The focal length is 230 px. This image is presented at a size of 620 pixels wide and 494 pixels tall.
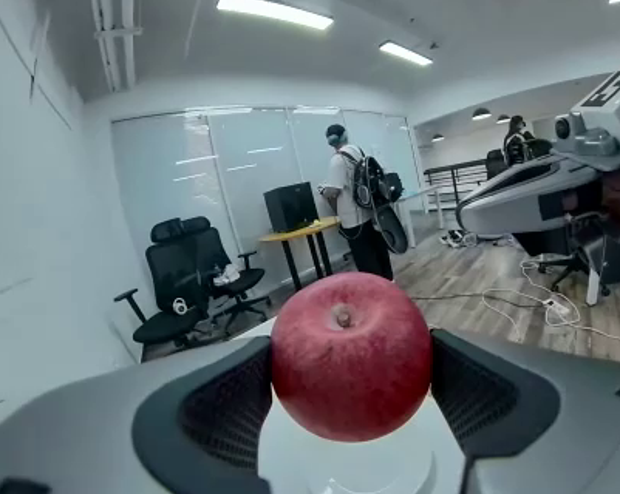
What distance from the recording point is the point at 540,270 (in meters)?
1.444

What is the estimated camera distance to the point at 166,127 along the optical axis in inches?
87.99

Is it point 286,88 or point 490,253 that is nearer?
point 490,253

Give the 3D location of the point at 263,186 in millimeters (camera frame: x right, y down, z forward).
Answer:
(-605, -773, 2920)

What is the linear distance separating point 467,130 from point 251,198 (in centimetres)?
559.9

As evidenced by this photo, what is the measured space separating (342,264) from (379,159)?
2.215 meters

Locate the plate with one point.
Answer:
(374, 493)

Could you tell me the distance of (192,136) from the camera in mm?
2409

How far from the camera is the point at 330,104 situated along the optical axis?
3341 millimetres

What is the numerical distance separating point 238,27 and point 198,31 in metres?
0.498

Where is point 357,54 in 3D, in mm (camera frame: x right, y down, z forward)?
(764, -3504, 3354)

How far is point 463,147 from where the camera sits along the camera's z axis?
4.597 meters

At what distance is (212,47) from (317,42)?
1601 millimetres

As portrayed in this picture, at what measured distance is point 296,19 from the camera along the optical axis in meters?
1.698

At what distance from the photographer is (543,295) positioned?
1186mm

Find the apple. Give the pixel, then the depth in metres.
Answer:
(351, 357), 0.072 metres

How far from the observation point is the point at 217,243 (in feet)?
8.400

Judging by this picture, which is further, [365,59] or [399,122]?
[399,122]

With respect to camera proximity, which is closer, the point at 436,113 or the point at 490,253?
the point at 490,253
